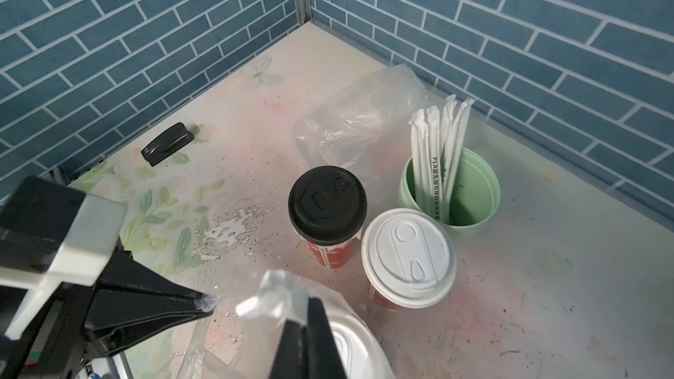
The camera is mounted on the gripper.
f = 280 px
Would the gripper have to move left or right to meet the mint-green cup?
Right.
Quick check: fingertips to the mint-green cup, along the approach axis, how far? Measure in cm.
25.1 cm.
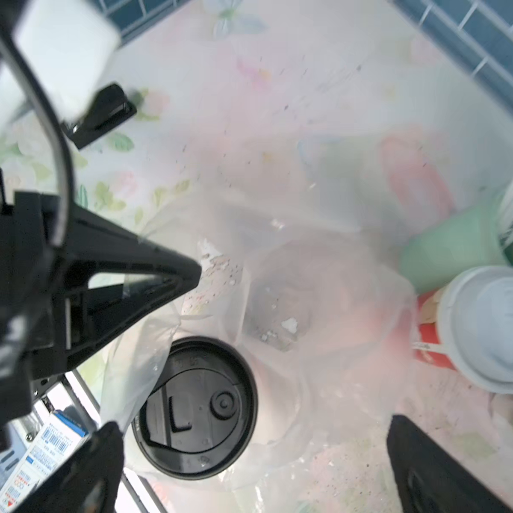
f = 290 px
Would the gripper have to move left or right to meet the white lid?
Right.
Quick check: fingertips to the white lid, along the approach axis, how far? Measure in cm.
11.3 cm.
